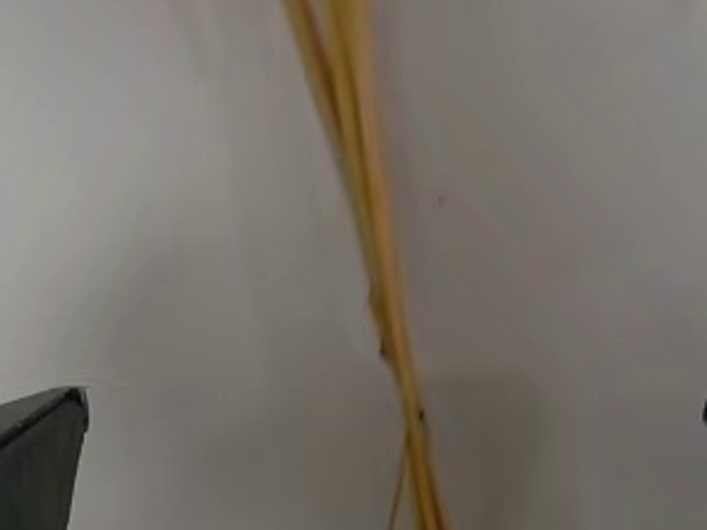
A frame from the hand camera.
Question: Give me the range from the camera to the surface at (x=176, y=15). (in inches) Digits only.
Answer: 5.8

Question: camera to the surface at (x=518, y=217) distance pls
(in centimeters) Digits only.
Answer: 13.6

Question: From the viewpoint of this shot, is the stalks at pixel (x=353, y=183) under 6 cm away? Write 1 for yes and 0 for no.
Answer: 0

